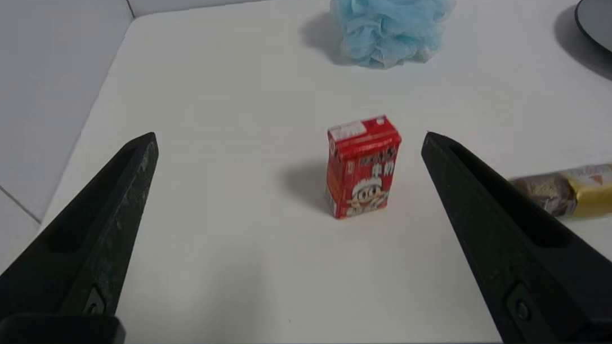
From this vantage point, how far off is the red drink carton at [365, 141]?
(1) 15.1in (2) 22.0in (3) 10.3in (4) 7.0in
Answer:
3
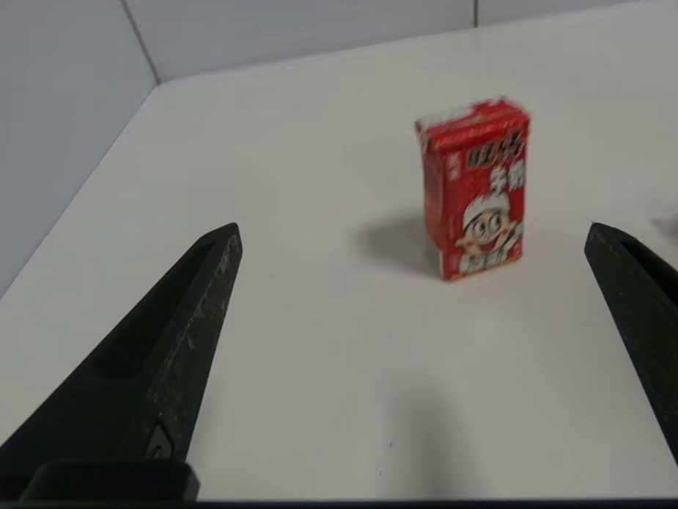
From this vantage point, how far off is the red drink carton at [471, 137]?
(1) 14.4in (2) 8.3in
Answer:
2
